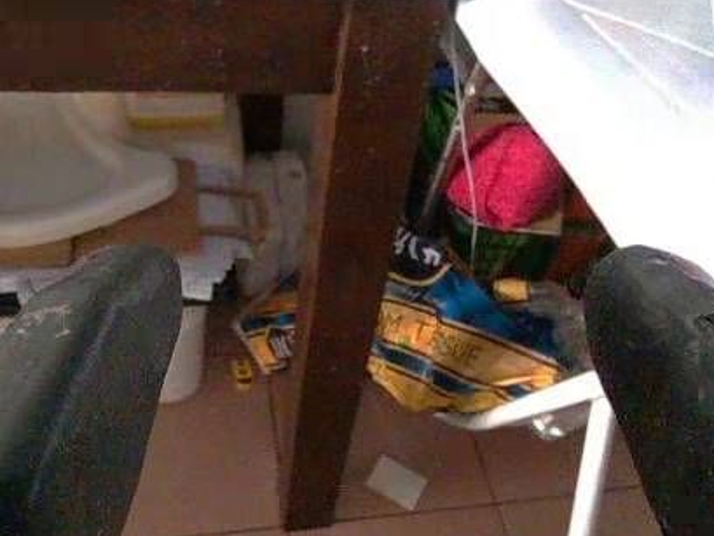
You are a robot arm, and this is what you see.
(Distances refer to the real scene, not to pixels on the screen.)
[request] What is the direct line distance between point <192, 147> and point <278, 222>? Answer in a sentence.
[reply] The actual distance between point <192, 147> and point <278, 222> is close to 15.1 cm.
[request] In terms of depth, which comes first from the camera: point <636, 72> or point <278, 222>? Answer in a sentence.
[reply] Point <636, 72> and point <278, 222> differ in depth, and the closer of them is point <636, 72>.
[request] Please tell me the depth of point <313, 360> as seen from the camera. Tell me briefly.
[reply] The camera's distance to point <313, 360> comes out to 62.7 cm.
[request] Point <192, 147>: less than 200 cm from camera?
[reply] yes
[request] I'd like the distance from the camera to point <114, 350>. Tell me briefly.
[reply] The camera is separated from point <114, 350> by 7.5 cm.
